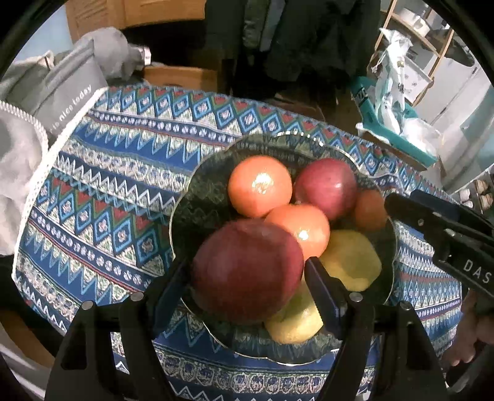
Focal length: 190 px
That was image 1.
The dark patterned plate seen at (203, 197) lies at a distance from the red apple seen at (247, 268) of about 4.8 inches.
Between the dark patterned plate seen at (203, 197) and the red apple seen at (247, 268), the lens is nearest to the red apple.
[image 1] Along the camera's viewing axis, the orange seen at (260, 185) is 6.9 inches out.
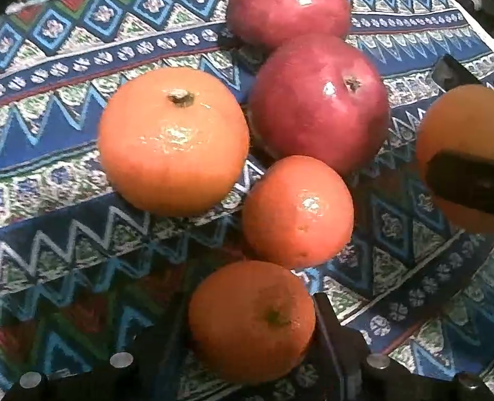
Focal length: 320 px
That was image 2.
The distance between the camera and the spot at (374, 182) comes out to 7.1 inches.
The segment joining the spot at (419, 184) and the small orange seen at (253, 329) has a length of 6.2 inches.
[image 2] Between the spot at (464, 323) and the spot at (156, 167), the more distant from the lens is the spot at (464, 323).
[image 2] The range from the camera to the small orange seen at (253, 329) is 3.5 inches.
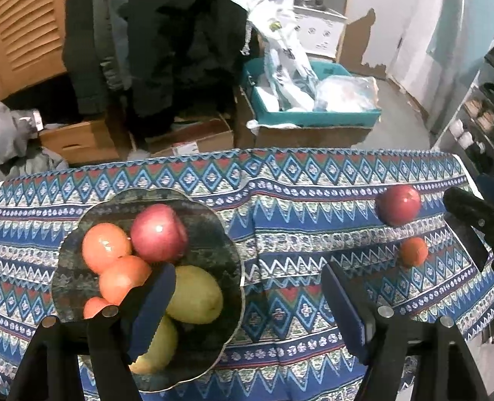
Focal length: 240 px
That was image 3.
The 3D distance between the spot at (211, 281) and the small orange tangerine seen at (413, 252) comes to 11.1 inches.
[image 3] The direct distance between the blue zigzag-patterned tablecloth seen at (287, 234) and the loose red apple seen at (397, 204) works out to 7.3 inches.
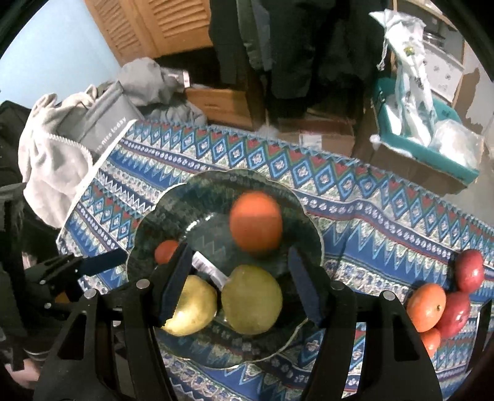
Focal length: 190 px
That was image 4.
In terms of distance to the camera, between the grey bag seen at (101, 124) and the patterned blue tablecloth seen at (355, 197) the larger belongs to the grey bag.
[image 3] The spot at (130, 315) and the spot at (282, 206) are 10.1 inches apart.
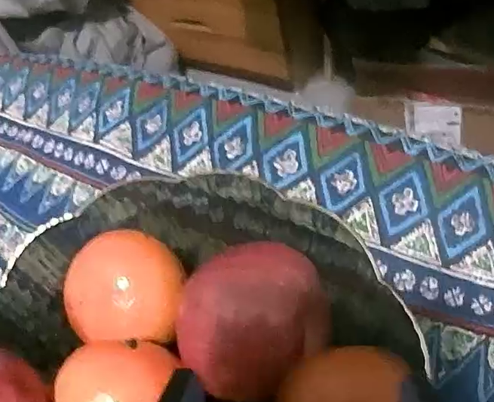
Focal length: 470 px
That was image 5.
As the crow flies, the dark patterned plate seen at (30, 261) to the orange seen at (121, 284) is 2.9 inches.
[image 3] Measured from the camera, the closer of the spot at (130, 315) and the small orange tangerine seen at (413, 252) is the spot at (130, 315).
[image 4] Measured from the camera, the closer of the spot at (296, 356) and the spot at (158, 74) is the spot at (296, 356).
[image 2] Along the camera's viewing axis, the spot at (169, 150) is 4.1 inches out.
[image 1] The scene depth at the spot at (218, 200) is 8.3 inches.
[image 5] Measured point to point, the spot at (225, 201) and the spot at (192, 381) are 5.8 inches apart.
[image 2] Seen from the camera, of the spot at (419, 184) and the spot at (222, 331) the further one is the spot at (419, 184).
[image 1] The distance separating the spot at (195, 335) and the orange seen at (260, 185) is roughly 6.4 inches.
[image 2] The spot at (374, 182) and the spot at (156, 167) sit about 5.2 inches from each other.
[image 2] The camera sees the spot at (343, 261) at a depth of 6.0 inches.
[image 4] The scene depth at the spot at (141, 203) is 12.8 inches.
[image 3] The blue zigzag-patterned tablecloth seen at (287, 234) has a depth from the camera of 11.3 inches.
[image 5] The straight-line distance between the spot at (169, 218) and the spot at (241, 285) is 3.7 inches.
